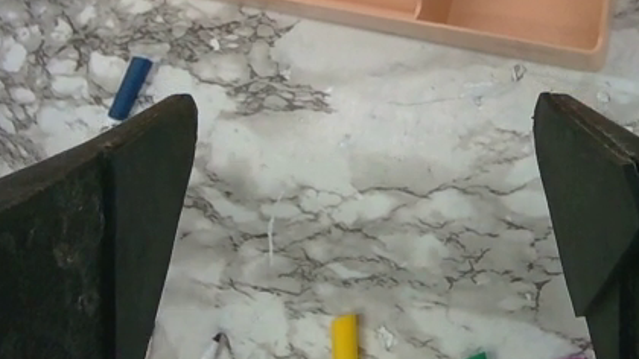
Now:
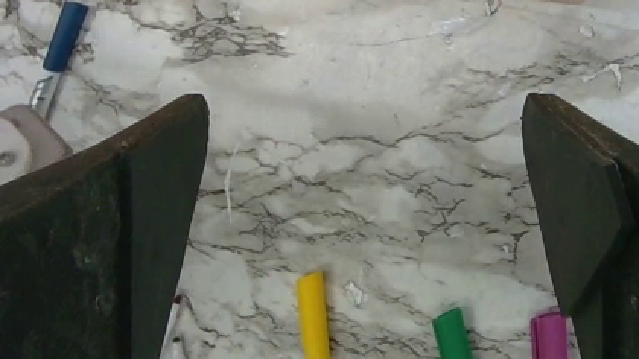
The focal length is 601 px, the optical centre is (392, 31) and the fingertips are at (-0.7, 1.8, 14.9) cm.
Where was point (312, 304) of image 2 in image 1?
[345, 344]
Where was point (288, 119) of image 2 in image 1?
[330, 169]
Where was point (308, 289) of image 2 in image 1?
[341, 330]
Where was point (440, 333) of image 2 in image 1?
out of view
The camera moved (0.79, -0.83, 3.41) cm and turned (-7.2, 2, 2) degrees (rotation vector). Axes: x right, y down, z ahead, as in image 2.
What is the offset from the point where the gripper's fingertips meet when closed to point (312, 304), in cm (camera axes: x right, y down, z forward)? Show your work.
In image 1: (345, 344)
Lens distortion: small
With the camera's turn undone = (345, 344) rotated by (7.2, -2, -2) degrees = (336, 256)
Parallax in y = 256 - 304 = -48 px
Pixels from centre = 256 - 31 = 225 px
Depth = (focal length * move down - pixels from centre * move ahead) / parallax = (601 * (-0.83) - 225 * 3.41) / (-48) = (-498.83 - 767.25) / (-48) = -1266.08 / (-48) = 26.4 cm
Right of the camera = (x - centre x) * depth / focal length = (312 - 392) * 26.4 / 601 = -3.5 cm
Down from the camera = (y - centre y) * depth / focal length = (304 - 31) * 26.4 / 601 = 12.0 cm
Offset = (right, down, depth) - fingertips = (-3.5, 12.0, 26.4) - (-0.7, 1.8, 14.9) = (-2.8, 10.2, 11.5) cm
Between the fingers? no
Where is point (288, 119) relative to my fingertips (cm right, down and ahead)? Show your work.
In image 1: (330, 169)
Lens distortion: small
With the camera's turn undone = (330, 169) rotated by (7.2, -2, -2) degrees = (314, 94)
Parallax in x = 314 - 288 = 26 px
Pixels from centre = 314 - 392 = -78 px
Depth = (focal length * move right - pixels from centre * move ahead) / parallax = (601 * 0.79 - (-78) * 3.41) / 26 = (474.79 - (-265.98)) / 26 = 740.77 / 26 = 28.5 cm
Right of the camera = (x - centre x) * depth / focal length = (288 - 392) * 28.5 / 601 = -4.9 cm
Down from the camera = (y - centre y) * depth / focal length = (119 - 31) * 28.5 / 601 = 4.2 cm
Offset = (right, down, depth) - fingertips = (-4.9, 4.2, 28.5) - (-0.7, 1.8, 14.9) = (-4.2, 2.4, 13.6) cm
Between the fingers? no
